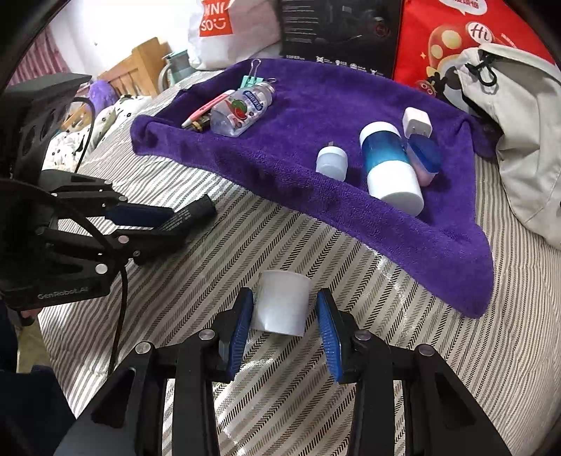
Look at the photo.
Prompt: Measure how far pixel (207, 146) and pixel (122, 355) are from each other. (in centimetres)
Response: 18.0 centimeters

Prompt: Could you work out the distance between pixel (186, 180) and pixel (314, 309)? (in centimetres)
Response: 15.9 centimeters

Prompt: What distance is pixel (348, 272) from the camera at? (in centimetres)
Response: 13.0 centimeters

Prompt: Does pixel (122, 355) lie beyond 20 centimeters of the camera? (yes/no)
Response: no

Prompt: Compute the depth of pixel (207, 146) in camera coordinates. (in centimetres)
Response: 15.4 centimeters

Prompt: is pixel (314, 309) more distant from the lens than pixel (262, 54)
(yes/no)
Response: no

